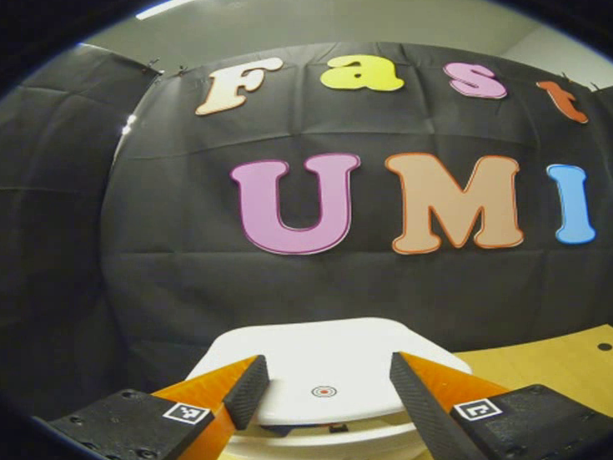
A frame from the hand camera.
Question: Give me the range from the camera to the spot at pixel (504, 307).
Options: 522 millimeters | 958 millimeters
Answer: 522 millimeters

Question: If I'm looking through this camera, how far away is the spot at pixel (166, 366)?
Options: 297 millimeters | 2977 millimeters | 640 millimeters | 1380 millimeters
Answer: 640 millimeters

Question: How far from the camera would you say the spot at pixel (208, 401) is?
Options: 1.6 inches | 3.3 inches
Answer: 3.3 inches

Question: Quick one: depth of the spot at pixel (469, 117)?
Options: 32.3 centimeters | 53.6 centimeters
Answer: 53.6 centimeters

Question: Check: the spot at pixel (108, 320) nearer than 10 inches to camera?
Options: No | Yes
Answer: No

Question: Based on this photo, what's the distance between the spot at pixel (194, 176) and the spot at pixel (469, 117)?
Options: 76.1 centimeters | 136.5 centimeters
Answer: 76.1 centimeters

